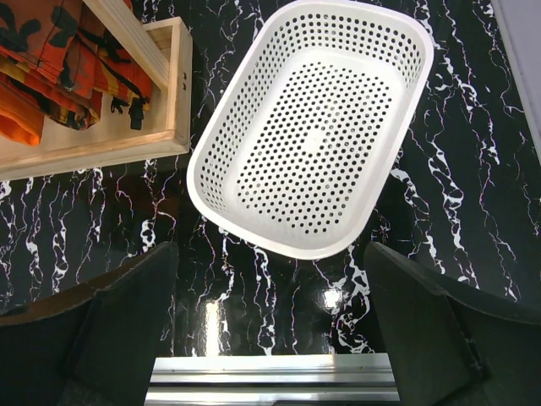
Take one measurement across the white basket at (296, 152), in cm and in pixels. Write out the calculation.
Physical size ≈ 24.1 cm
Edges: (229, 85), (394, 158)
Size in the image = sqrt((394 - 229)^2 + (158 - 85)^2) = 180 px
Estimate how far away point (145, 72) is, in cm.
49.3
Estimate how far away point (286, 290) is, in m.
0.455
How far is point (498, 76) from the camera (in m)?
0.478
